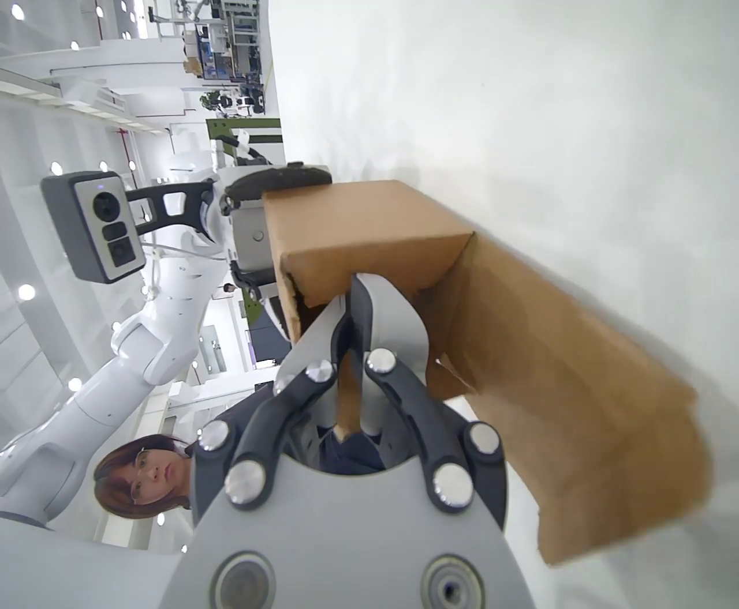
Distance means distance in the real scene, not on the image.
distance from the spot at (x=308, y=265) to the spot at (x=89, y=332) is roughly 6356 mm
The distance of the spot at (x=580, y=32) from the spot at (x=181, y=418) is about 6088 mm.
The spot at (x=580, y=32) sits 62 mm from the camera.
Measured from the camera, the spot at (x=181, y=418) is 4660 mm away.
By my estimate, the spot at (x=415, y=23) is 121 mm from the camera.
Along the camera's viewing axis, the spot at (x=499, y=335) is 102 mm out.
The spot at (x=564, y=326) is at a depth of 79 mm.
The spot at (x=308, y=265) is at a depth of 105 mm.
